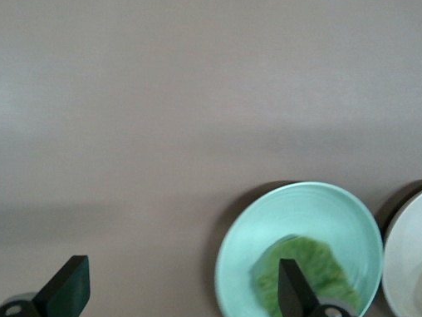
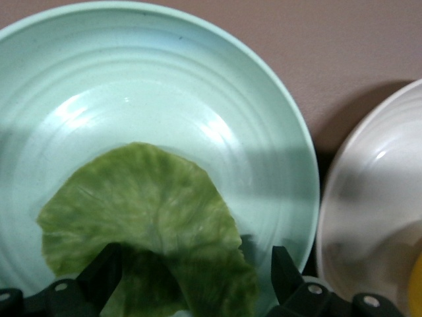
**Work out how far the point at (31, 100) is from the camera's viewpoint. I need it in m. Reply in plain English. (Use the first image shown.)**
The depth of the point at (31, 100) is 0.317m.

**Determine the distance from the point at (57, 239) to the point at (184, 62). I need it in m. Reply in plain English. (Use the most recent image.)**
A straight line from the point at (57, 239) to the point at (184, 62) would be 0.116m long.

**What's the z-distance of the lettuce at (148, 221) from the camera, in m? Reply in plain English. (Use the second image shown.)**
Judging by eye, the lettuce at (148, 221) is 0.140m from the camera.

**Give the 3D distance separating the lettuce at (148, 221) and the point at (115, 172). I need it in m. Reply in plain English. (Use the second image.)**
A straight line from the lettuce at (148, 221) to the point at (115, 172) would be 0.032m long.

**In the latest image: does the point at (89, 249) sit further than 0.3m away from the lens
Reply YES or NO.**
NO

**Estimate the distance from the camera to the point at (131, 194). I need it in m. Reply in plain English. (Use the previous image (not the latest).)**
The point at (131, 194) is at a depth of 0.345m.

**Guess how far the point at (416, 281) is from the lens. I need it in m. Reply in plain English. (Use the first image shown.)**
The image puts the point at (416, 281) at a depth of 0.404m.

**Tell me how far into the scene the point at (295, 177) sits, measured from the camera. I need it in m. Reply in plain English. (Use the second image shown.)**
The z-distance from the camera to the point at (295, 177) is 0.146m.

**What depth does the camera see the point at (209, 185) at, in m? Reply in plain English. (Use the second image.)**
The distance between the lens and the point at (209, 185) is 0.142m.

